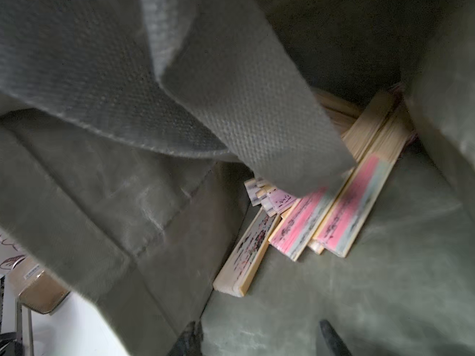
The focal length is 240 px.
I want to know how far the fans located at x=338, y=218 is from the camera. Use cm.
23.8 cm
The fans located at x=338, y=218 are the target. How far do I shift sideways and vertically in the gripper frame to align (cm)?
Right: 7.7 cm, down: 3.9 cm
